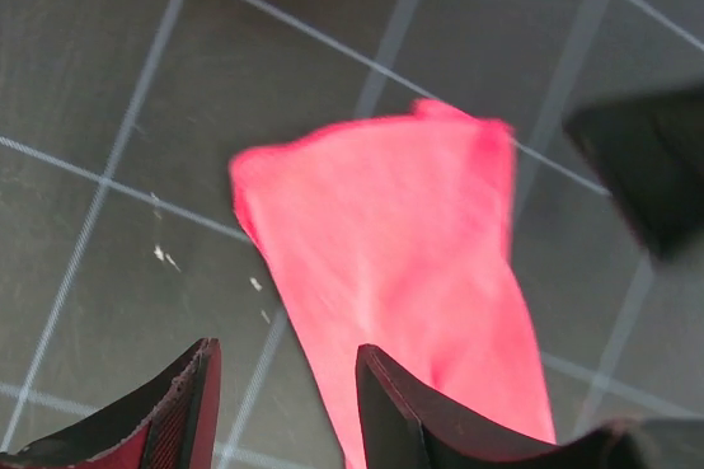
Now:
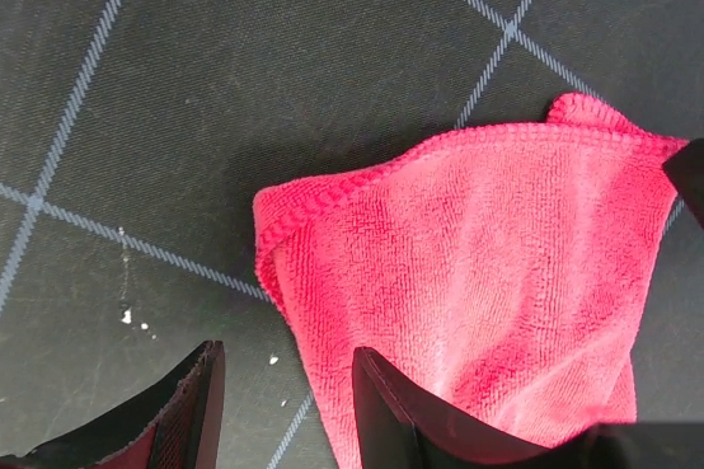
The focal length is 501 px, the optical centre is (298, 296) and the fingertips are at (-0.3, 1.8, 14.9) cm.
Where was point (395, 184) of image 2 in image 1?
[319, 158]
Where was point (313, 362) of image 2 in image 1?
[284, 289]
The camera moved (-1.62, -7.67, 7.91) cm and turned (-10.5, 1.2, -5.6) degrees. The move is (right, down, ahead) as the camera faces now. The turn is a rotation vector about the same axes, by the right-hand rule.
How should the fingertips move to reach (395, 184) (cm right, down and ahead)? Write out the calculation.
Same point in image 1: (319, 158)
Lens distortion: small
Without the rotation = (319, 158) rotated by (10.5, -1.2, 5.6) degrees = (329, 56)
Disparity in y = 56 - 184 = -128 px
Pixels from centre = 56 - 296 = -240 px
Depth = (focal length × move down - pixels from centre × move ahead) / disparity = (501 × (-7.67) - (-240) × 7.91) / (-128) = (-3842.67 - (-1898.4)) / (-128) = -1944.27 / (-128) = 15.2 cm
Right of the camera = (x - centre x) × depth / focal length = (395 - 298) × 15.2 / 501 = 2.9 cm
Down from the camera = (y - centre y) × depth / focal length = (184 - 296) × 15.2 / 501 = -3.4 cm
Offset = (right, down, depth) - fingertips = (2.9, -3.4, 15.2) - (-0.3, 1.8, 14.9) = (3.2, -5.2, 0.3) cm
Is that point where the fingertips would close? no
